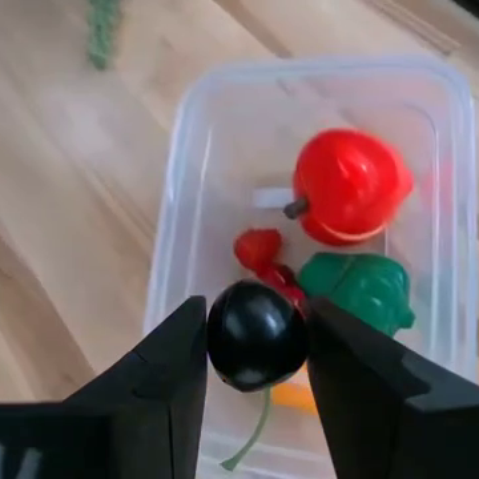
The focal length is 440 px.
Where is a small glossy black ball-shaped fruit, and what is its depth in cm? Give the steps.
Pixel: (254, 331)
Opposite edges: (216, 301), (290, 376)
Size in pixels = sqrt((290 - 216)^2 + (376 - 301)^2) = 105 px
Actual size: about 2.3 cm
Depth = focal length * actual size / size in pixels = 440 * 2.3 / 105 = 9.6 cm
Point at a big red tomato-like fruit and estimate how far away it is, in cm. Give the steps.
Pixel: (351, 185)
Opposite edges: (293, 186), (413, 186)
Size in pixels = 413 - 293 = 120 px
Actual size: about 6.0 cm
Depth = focal length * actual size / size in pixels = 440 * 6.0 / 120 = 22.0 cm
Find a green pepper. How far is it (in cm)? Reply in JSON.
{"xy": [358, 289], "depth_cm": 19.8}
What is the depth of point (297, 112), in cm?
28.0
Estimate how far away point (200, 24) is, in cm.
31.6
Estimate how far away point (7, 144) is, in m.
0.338
